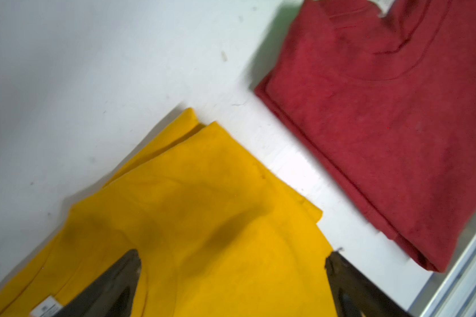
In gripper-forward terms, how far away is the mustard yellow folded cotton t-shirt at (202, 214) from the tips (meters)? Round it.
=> Still 0.04 meters.
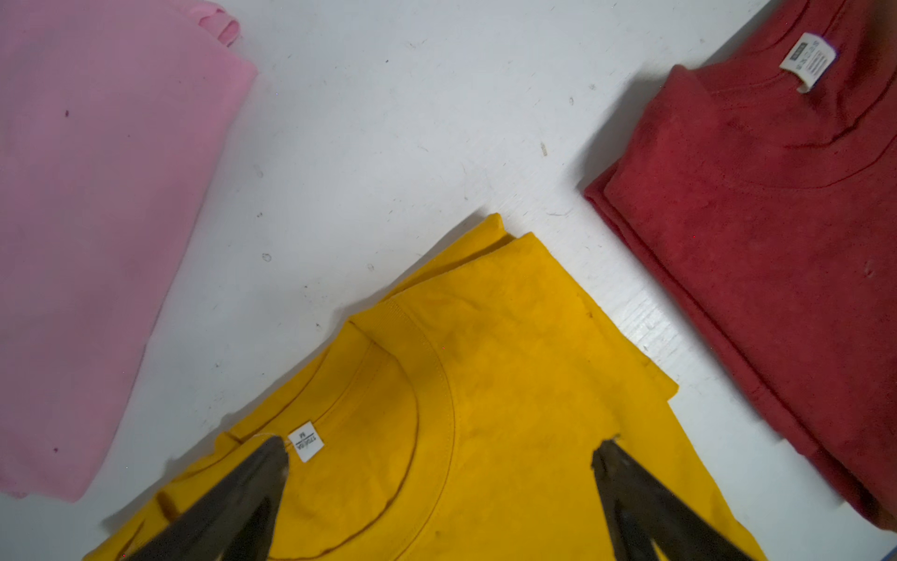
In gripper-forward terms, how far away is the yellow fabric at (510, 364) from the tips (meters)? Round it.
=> Still 0.07 meters.
